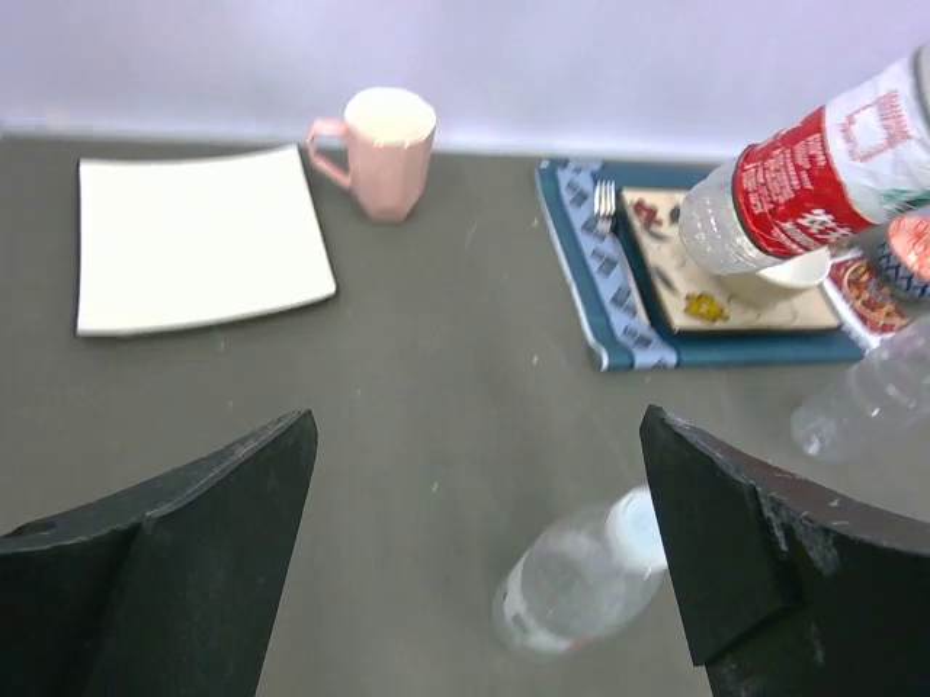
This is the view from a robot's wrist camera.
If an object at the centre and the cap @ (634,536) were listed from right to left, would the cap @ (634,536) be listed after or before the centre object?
before

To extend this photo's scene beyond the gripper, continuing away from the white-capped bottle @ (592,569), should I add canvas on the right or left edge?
left

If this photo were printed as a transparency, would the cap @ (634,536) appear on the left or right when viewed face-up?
right

